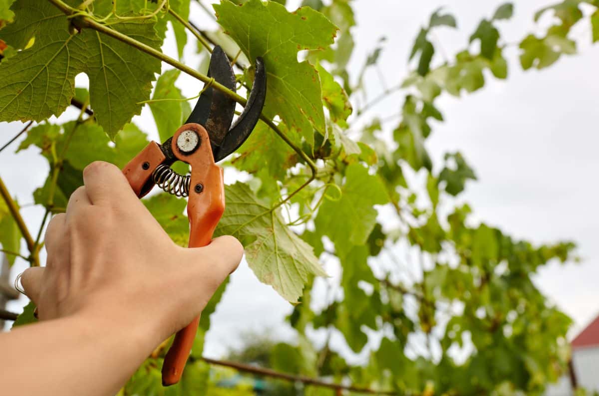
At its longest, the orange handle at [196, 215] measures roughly 14.1 cm.
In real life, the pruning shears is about 19.4 cm long.
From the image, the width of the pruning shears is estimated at 5.0 cm.
